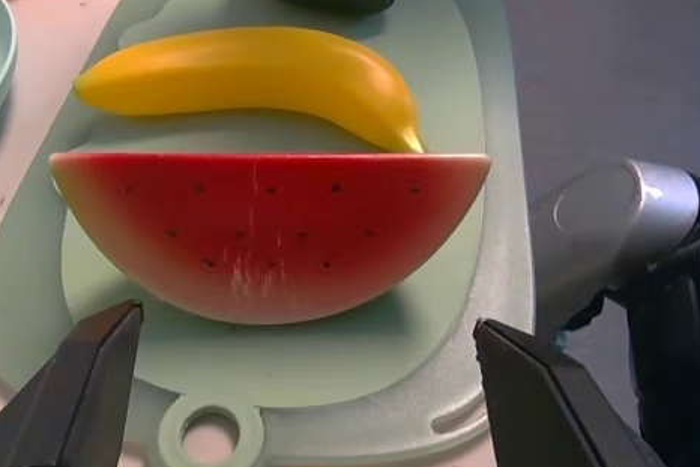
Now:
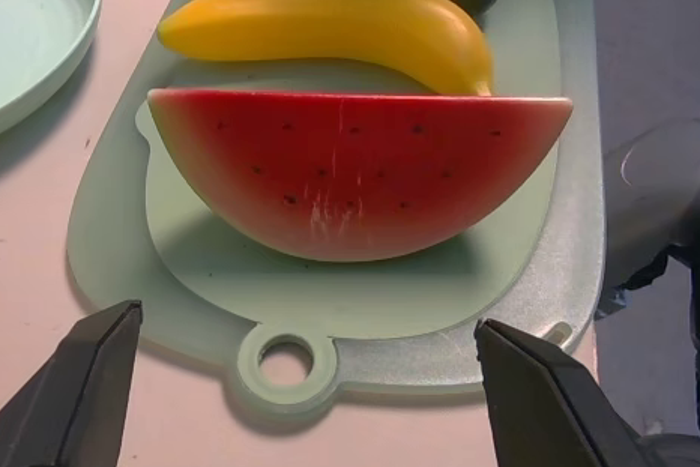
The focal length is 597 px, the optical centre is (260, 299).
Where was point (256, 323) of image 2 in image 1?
[178, 395]
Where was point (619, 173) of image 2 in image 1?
[551, 217]
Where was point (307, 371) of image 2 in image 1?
[233, 445]
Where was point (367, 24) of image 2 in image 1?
[289, 76]
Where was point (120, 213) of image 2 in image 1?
[35, 277]
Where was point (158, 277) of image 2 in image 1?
hidden
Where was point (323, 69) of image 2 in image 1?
[248, 121]
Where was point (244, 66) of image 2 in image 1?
[167, 118]
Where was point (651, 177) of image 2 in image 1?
[580, 215]
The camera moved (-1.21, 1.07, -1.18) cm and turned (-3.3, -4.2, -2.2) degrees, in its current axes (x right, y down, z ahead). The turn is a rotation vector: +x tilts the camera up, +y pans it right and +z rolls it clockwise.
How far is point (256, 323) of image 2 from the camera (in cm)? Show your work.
Match in image 1: (178, 395)
Lens distortion: small
Corrected for the turn = (178, 395) rotated by (3.3, 4.2, 2.2) degrees = (220, 357)
Shift in x = 220 - 256 = -36 px
Pixels from centre = 220 - 260 = -40 px
Depth = (focal length * move right - pixels from centre * move ahead) / shift = (597 * (-1.21) - (-40) * (-1.18)) / (-36) = (-722.37 - 47.2) / (-36) = -769.57 / (-36) = 21.4 cm
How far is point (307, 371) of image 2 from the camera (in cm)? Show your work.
Match in image 1: (233, 445)
Lens distortion: small
Corrected for the turn = (233, 445) rotated by (3.3, 4.2, 2.2) degrees = (272, 409)
Shift in y = 409 - 371 = 38 px
Pixels from centre = 409 - 299 = 110 px
Depth = (focal length * move down - pixels from centre * move ahead) / shift = (597 * 1.07 - 110 * (-1.18)) / 38 = (638.79 - (-129.8)) / 38 = 768.59 / 38 = 20.2 cm
